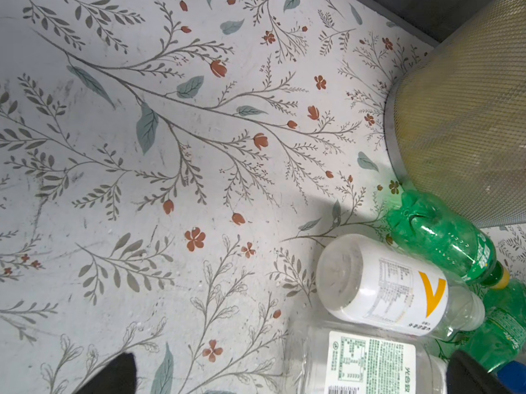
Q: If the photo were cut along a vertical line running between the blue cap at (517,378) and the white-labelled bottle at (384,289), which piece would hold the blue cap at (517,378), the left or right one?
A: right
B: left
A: A
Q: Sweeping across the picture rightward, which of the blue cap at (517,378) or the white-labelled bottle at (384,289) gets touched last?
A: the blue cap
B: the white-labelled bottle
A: A
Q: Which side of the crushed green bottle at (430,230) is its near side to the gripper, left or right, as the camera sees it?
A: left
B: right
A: A
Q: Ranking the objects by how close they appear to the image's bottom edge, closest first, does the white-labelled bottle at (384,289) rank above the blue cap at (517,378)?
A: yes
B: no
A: B
